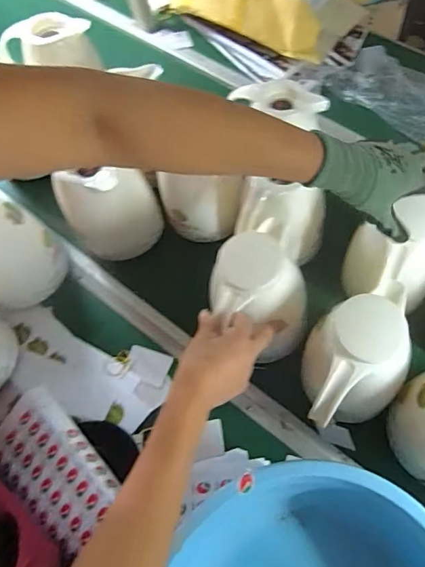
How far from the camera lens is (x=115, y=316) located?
0.773 metres

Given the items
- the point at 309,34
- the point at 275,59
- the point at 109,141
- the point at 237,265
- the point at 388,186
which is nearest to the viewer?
the point at 109,141

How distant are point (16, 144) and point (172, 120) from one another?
0.108 meters

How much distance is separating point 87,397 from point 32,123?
0.495m

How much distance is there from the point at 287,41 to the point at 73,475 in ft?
2.803

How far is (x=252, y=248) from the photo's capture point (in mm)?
549

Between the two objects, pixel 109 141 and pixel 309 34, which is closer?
pixel 109 141

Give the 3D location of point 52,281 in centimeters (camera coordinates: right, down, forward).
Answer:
(-26.0, -1.2, 78.5)

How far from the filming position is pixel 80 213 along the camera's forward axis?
2.275ft

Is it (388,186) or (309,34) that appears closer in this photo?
(388,186)

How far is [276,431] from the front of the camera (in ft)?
2.150

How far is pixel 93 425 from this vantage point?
690 millimetres

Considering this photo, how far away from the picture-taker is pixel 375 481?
488 mm

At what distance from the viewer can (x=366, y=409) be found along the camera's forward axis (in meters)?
0.560

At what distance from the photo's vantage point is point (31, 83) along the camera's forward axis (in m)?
0.304

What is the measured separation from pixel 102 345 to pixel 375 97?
74.0cm

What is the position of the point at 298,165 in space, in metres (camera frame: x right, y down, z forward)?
(0.079, -0.109, 0.371)

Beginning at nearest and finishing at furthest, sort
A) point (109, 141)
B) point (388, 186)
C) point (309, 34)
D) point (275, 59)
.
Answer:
point (109, 141), point (388, 186), point (309, 34), point (275, 59)

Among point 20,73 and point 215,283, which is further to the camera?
point 215,283

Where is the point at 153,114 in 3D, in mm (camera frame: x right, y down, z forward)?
(-43, -132, 331)

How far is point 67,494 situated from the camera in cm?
61.6

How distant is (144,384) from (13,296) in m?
0.269

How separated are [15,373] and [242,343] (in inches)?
16.60
